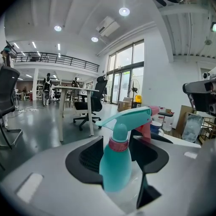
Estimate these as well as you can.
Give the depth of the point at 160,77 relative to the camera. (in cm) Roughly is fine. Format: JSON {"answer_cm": 187}
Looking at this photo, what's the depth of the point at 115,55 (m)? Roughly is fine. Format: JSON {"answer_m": 4.28}
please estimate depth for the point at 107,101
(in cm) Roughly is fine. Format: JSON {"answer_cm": 507}
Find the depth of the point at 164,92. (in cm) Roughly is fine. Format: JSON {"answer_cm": 182}
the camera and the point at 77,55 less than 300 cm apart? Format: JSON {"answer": false}
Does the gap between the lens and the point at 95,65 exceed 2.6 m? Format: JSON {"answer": true}
